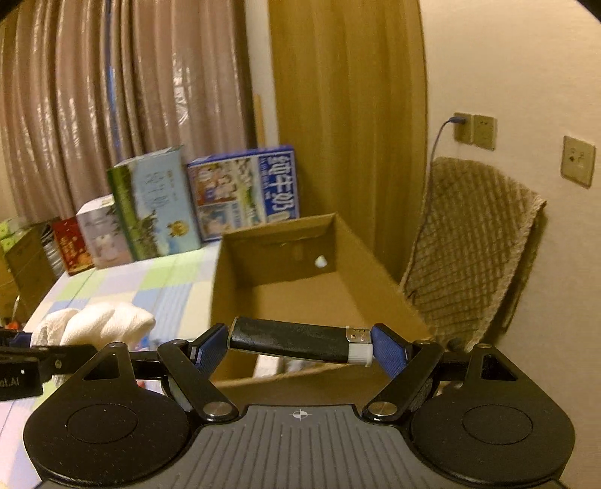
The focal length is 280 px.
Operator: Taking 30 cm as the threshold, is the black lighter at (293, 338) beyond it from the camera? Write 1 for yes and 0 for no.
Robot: 0
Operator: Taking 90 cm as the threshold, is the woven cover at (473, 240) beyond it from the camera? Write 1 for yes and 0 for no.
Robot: 0
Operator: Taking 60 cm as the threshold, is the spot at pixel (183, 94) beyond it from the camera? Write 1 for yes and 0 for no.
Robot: 1
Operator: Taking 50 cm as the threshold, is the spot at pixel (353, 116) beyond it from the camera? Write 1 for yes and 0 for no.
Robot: 1
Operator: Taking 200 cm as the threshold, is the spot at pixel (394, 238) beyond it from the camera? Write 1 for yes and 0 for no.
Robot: 0
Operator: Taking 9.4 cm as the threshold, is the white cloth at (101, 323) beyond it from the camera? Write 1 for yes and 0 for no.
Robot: 1
